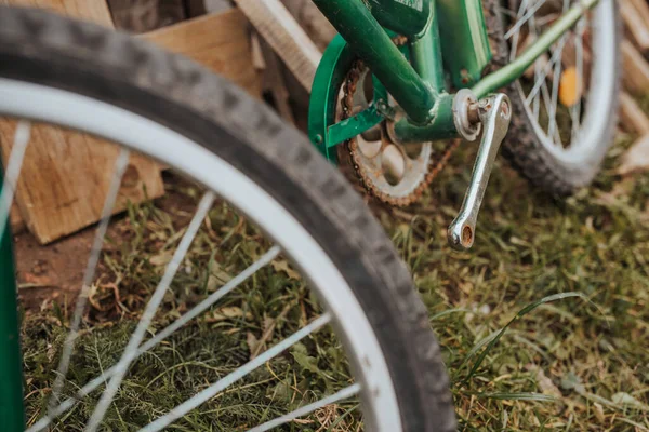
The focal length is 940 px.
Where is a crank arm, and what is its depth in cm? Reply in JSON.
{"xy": [481, 167], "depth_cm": 94.4}
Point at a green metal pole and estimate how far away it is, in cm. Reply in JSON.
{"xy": [431, 130], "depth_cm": 98.9}
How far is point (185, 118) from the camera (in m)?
0.68
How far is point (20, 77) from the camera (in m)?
0.65
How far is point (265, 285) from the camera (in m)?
1.08
